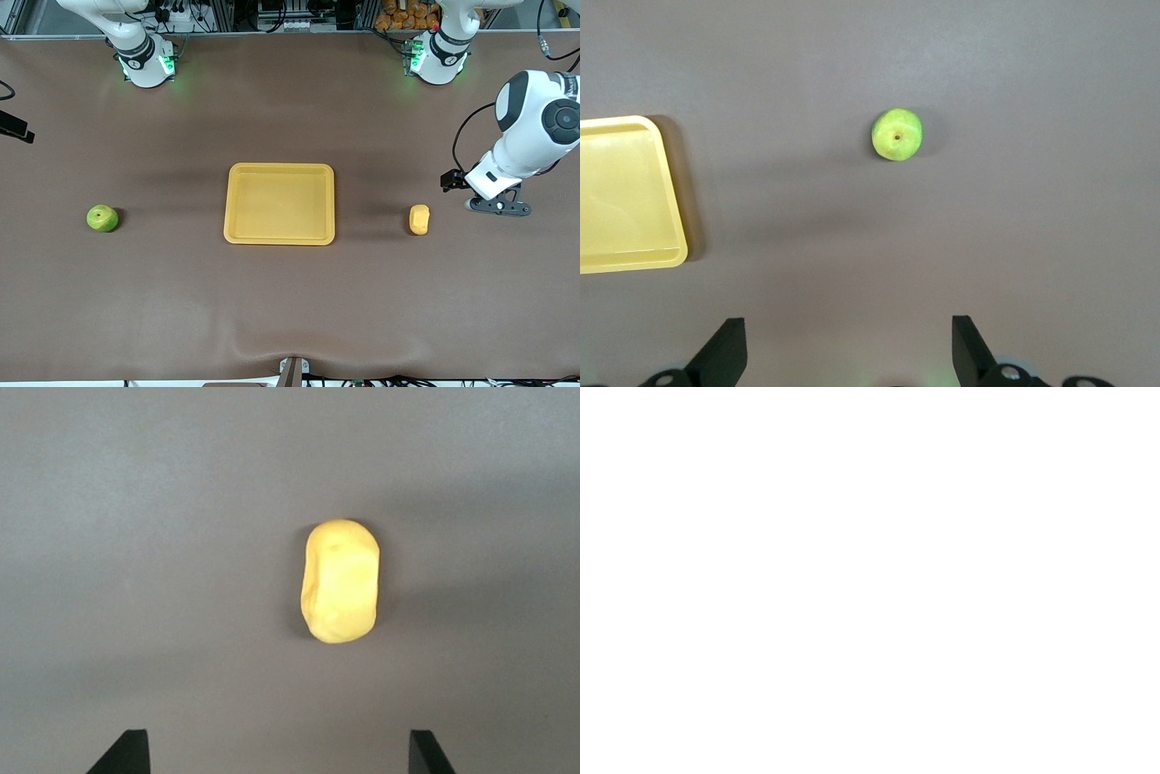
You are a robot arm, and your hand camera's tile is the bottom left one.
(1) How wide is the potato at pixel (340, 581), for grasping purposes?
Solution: It measures about 5.4 centimeters.
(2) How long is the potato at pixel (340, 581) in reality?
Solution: Around 8.9 centimeters long.
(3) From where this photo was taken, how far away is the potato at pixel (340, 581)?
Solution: The depth is 30.4 centimeters.
